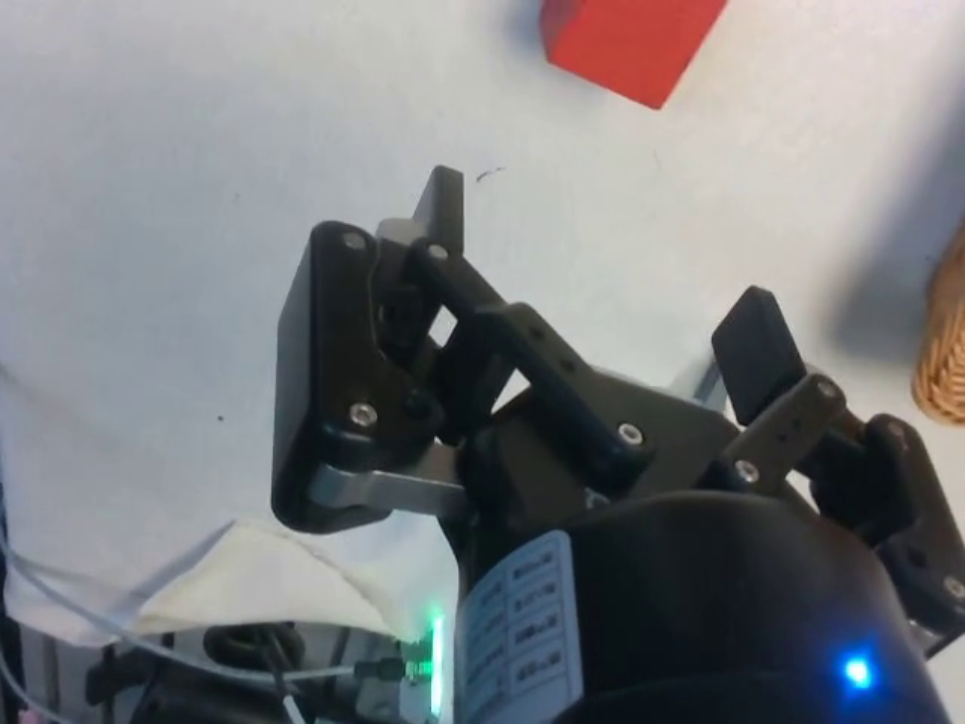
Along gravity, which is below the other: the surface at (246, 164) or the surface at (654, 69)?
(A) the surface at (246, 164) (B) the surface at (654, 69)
(A)
